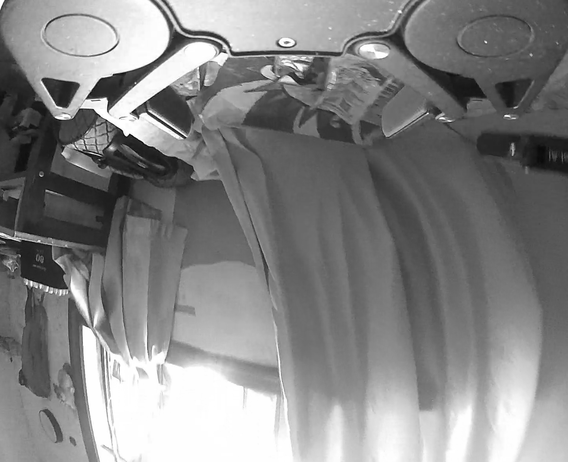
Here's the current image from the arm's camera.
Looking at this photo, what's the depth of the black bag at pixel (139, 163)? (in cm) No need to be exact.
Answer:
I'd estimate 59 cm.
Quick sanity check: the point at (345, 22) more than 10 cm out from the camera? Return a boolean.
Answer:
False
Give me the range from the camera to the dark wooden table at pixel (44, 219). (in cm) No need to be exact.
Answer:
Estimated at 57 cm.
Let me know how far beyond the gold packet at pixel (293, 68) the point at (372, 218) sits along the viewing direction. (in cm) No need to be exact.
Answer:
Approximately 20 cm.
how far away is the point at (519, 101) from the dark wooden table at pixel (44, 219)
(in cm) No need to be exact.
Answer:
Around 84 cm, point to point.
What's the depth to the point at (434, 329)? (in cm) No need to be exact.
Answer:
I'd estimate 52 cm.
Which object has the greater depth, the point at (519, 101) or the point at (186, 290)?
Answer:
I think the point at (186, 290).
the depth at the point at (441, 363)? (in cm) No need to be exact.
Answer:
I'd say 50 cm.
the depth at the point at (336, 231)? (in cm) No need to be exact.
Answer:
Looks like 60 cm.
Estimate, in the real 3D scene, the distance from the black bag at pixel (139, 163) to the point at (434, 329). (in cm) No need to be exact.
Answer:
Close to 71 cm.
